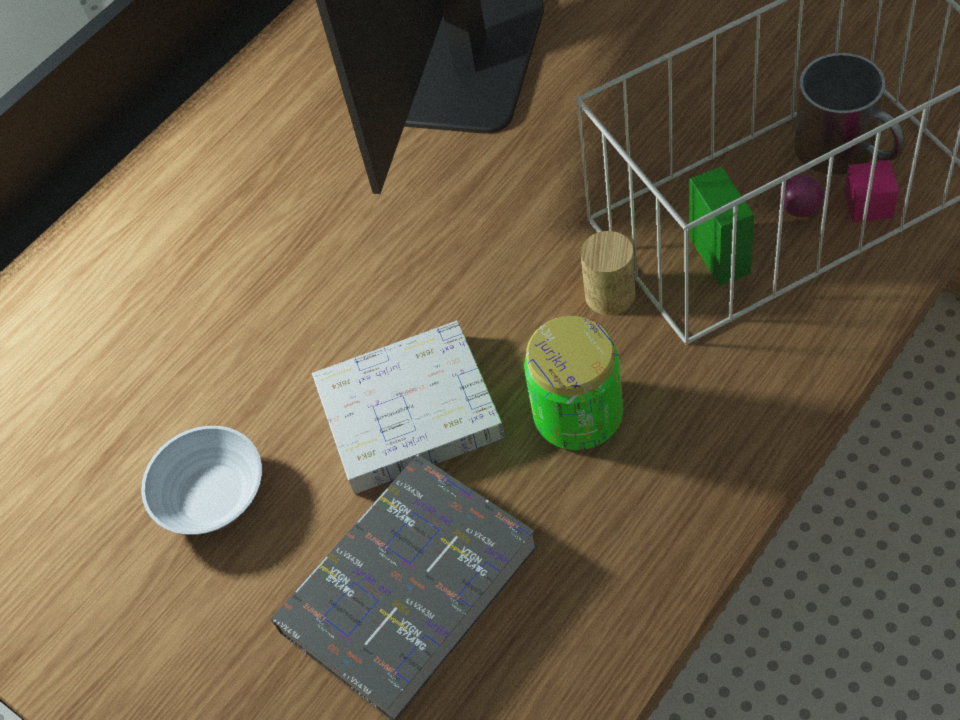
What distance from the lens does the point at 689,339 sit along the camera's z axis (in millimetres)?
1294

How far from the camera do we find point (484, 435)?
1249 millimetres

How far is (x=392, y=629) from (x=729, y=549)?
0.30m

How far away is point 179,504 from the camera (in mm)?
1266

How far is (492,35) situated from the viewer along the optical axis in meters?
1.55

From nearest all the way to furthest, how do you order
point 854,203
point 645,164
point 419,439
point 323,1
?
point 323,1 → point 419,439 → point 854,203 → point 645,164

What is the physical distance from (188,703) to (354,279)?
0.46 m

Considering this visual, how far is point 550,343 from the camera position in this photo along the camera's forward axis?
1188 mm

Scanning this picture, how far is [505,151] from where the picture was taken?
1465mm

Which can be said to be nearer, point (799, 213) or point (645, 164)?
point (799, 213)

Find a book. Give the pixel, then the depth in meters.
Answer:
(405, 585), 1.161 meters

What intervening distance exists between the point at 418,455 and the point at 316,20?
64.4 centimetres

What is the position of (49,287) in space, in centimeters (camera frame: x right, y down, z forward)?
(-45.8, -7.7, 144.1)

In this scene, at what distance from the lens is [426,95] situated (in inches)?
59.57

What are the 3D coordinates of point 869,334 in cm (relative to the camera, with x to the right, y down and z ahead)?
(36.7, -2.4, 127.8)

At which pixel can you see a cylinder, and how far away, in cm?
(608,272), 127.1 cm

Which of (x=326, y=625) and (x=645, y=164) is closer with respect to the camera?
(x=326, y=625)

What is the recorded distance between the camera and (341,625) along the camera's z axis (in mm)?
1148

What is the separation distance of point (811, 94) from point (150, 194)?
2.356 feet
